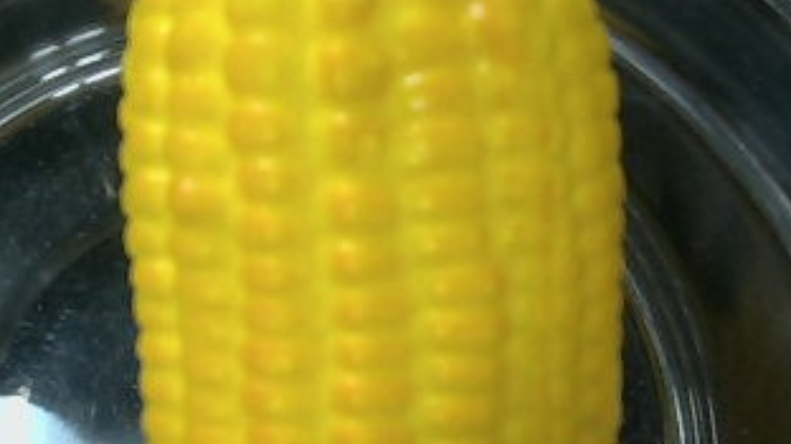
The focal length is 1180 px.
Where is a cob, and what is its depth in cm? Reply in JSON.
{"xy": [368, 115], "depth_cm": 11.4}
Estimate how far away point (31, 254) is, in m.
0.240
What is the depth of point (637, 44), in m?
0.194
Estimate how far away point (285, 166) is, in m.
0.115
